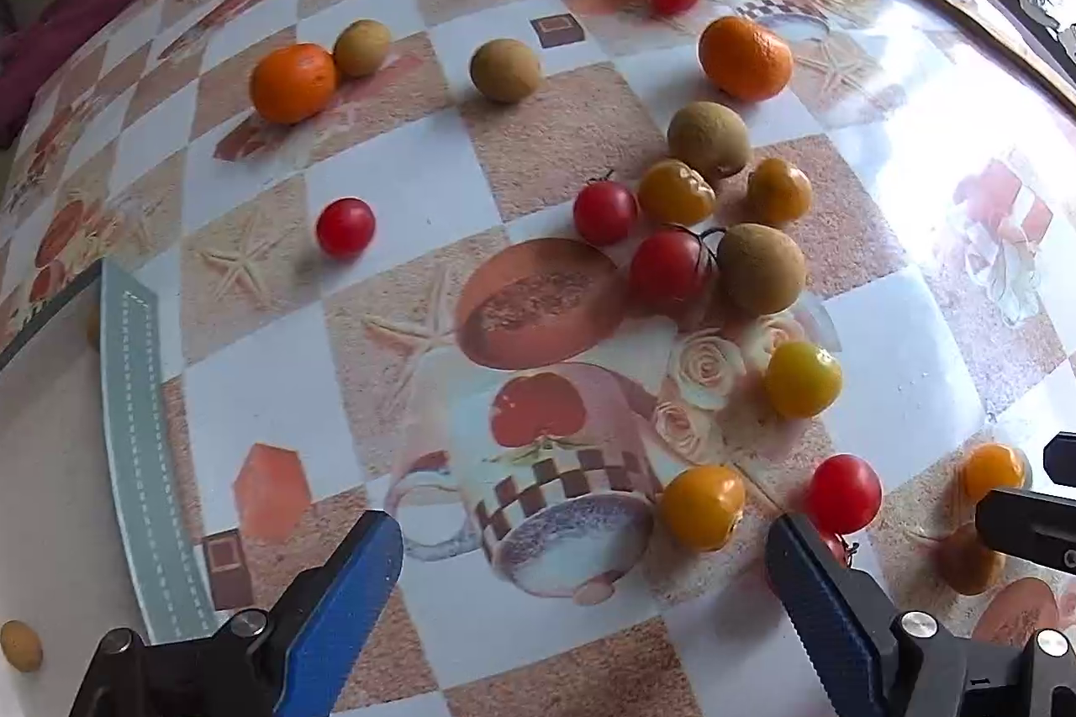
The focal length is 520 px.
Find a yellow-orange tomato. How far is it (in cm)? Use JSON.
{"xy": [703, 505], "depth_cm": 12.1}
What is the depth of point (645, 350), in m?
0.150
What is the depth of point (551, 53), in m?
0.188
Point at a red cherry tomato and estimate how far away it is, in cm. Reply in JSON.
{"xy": [844, 492], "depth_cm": 12.3}
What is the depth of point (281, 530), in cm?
13.5
